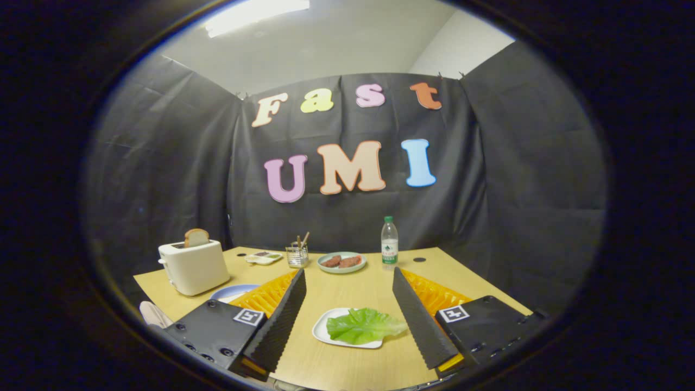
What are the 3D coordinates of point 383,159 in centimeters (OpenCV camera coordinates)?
(17.8, -28.5, 99.1)

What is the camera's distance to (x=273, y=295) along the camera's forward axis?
0.096m

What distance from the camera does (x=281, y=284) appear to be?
4.39 inches

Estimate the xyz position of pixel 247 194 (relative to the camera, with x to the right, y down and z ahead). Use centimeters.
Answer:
(-72.6, -6.2, 109.1)

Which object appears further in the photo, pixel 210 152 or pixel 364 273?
pixel 210 152

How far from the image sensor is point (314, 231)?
1.033 meters

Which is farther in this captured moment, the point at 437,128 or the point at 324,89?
the point at 324,89

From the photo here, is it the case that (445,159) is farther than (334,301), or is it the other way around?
(445,159)

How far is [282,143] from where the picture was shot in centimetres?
107.9

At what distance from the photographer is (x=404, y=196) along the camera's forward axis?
0.962 m

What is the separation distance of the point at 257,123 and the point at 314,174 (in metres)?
0.735

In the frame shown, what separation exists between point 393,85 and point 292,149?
35.27 inches

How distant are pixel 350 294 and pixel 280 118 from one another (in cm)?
130.3

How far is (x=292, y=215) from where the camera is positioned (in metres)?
1.053

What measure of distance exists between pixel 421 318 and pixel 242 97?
202.4 cm

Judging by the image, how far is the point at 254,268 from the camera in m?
0.638

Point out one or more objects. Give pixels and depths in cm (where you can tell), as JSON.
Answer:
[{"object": "blue plate", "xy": [234, 291], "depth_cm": 37.5}, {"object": "small flat dish", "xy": [264, 257], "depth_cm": 75.2}, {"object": "table", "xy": [353, 282], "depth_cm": 53.7}, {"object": "leafy greens", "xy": [362, 325], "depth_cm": 27.1}, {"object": "small white tray", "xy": [325, 333], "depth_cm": 26.7}, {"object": "wire holder", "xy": [297, 254]}]

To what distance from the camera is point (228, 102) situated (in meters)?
1.024
